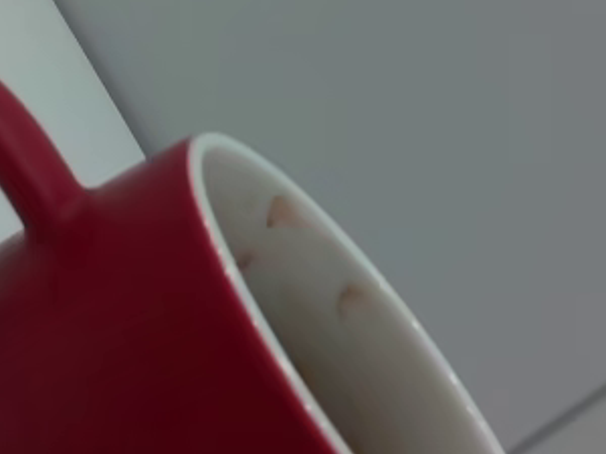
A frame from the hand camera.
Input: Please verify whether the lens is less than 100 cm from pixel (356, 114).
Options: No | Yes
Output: Yes
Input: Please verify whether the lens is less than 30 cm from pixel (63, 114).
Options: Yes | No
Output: No
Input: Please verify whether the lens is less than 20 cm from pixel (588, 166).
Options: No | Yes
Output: No
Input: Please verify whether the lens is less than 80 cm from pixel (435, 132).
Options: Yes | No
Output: Yes
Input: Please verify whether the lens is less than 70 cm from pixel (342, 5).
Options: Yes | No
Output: Yes
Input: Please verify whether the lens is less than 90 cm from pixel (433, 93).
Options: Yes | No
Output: Yes
